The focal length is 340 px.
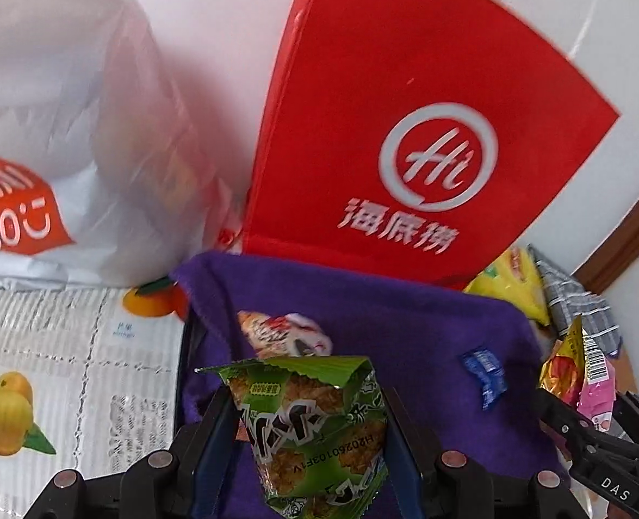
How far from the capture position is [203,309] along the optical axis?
0.699 feet

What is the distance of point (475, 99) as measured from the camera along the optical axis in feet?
0.568

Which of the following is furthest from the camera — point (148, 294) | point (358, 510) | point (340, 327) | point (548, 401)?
point (340, 327)

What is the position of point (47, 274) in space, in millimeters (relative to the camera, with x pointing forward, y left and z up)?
(188, 201, -2)

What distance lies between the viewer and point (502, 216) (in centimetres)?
24.3

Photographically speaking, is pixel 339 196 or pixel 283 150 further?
pixel 339 196

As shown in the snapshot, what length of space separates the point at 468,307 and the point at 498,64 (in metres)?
0.236

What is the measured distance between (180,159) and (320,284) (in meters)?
0.145

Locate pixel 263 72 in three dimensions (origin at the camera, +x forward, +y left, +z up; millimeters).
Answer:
(256, 46, 165)

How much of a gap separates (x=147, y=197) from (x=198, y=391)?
12.0cm

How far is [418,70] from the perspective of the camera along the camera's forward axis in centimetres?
16.1

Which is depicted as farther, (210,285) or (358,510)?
(210,285)

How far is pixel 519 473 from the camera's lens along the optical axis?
0.724ft

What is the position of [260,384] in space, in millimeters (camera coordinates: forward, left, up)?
(95, 18, -38)

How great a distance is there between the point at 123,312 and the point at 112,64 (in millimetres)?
179

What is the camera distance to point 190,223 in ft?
0.769

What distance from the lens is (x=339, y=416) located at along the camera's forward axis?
0.294 feet

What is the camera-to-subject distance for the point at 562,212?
431mm

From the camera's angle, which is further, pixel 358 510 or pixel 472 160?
pixel 472 160

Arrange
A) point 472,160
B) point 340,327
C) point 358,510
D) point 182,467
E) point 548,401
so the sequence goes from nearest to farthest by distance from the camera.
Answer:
point 182,467, point 358,510, point 548,401, point 472,160, point 340,327

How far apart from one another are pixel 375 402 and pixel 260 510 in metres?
0.137

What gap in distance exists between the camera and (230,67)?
248 millimetres

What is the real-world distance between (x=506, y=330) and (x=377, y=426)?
287 mm
